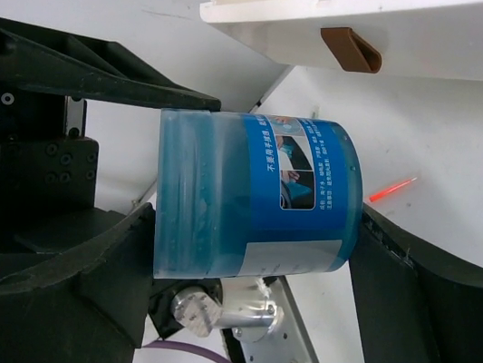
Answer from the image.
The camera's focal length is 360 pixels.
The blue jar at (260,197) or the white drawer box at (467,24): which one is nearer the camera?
blue jar
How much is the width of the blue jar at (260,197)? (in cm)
6.8
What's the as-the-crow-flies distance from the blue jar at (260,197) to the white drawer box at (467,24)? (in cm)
10.6
